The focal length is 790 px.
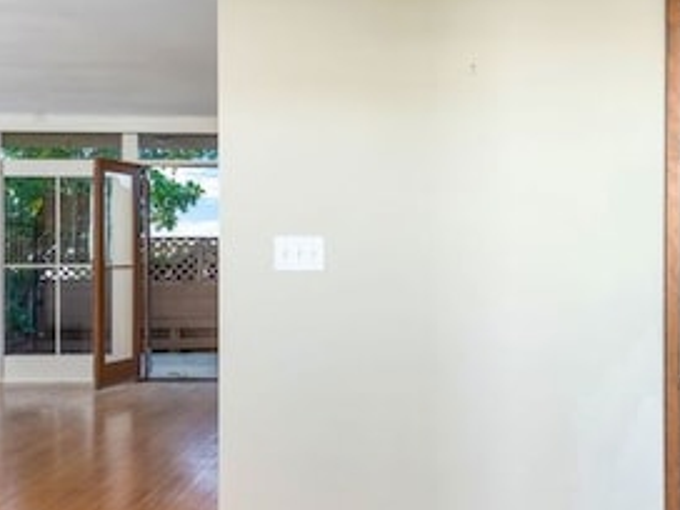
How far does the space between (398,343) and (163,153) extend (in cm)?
562

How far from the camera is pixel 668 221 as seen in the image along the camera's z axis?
8.52ft

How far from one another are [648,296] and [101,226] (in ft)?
17.8

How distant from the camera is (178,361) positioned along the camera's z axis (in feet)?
27.6

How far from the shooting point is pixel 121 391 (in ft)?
23.2

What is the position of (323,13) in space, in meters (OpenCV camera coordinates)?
(-0.05, -0.80, 2.60)

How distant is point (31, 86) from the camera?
19.8 ft

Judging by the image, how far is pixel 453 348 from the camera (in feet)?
8.63

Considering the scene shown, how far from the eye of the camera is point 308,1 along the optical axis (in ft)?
8.54

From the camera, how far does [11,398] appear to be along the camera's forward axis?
6.78 metres

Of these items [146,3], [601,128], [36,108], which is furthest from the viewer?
[36,108]

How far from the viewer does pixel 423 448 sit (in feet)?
8.64

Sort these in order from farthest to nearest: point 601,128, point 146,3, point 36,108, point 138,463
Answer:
point 36,108
point 138,463
point 146,3
point 601,128

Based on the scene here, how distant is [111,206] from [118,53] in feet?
8.49

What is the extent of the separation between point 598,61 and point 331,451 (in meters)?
1.57

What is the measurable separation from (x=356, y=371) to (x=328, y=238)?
0.45m

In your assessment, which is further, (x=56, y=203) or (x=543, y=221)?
(x=56, y=203)

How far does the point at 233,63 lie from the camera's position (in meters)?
2.61

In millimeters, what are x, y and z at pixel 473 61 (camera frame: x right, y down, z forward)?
(448, -646, 2602)

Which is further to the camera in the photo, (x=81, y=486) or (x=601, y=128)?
(x=81, y=486)

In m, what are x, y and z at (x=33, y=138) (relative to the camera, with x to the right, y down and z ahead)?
(-2.86, -1.10, 7.57)

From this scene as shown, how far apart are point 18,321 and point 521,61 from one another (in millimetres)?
6263

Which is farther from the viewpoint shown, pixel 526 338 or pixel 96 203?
pixel 96 203
